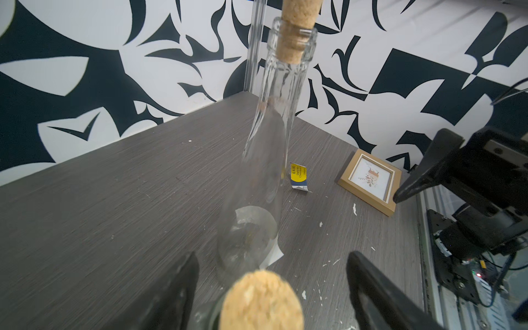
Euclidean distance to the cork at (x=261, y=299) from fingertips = 4.8cm
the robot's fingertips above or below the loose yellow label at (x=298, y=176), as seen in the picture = below
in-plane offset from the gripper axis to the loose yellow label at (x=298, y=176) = right: 7.7cm and down: 16.7cm
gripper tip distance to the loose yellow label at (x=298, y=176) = 39.1cm
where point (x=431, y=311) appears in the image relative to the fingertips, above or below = below
